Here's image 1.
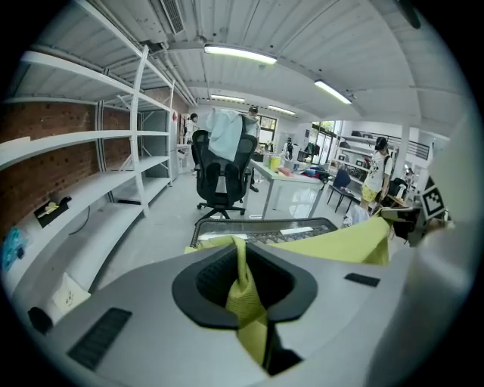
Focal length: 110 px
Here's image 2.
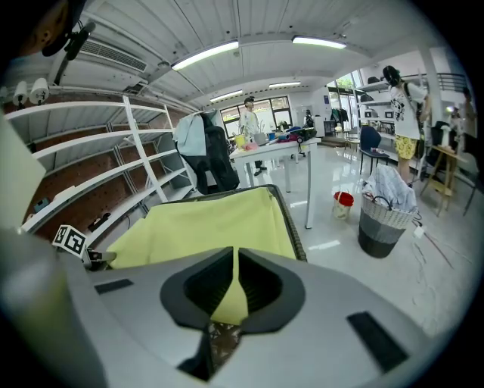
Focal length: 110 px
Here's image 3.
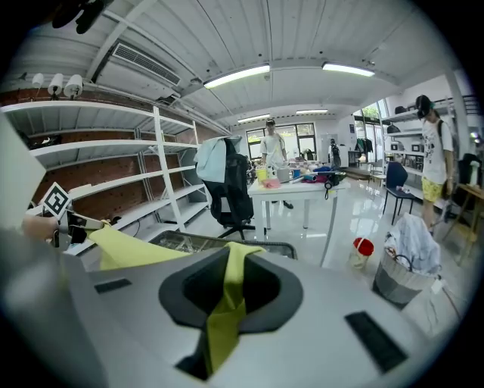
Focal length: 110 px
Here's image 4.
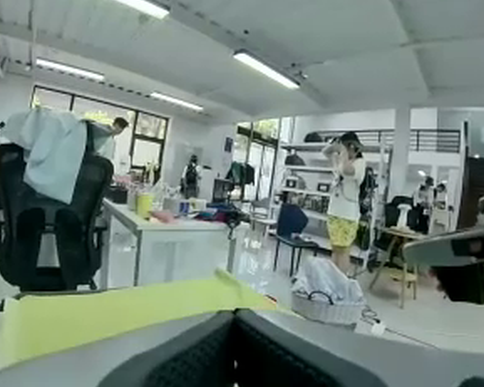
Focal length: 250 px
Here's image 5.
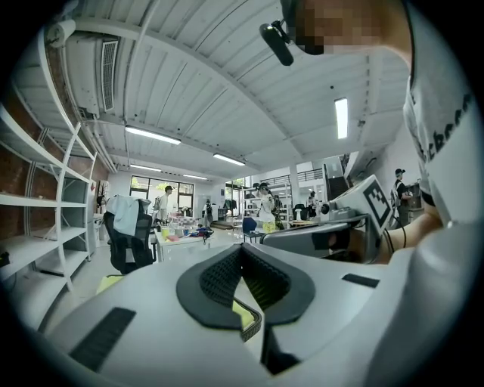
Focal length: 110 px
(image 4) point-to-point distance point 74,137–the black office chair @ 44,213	38 cm
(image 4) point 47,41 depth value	283 cm
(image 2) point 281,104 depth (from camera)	403 cm
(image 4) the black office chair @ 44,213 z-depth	95 cm
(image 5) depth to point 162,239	93 cm
